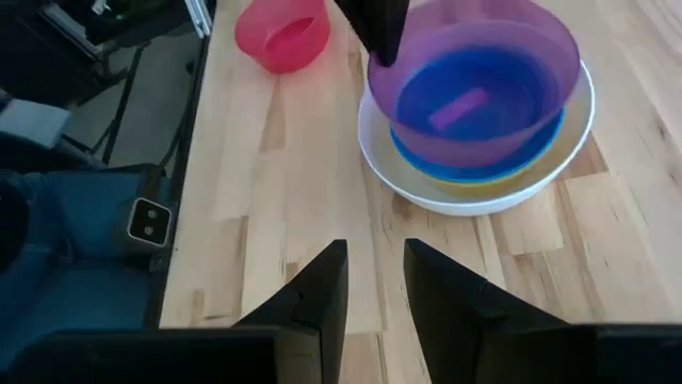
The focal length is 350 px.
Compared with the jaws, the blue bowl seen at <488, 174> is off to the right.
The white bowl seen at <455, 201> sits fourteen centimetres from the gripper's fingertips.
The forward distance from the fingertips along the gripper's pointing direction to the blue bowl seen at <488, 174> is eleven centimetres.
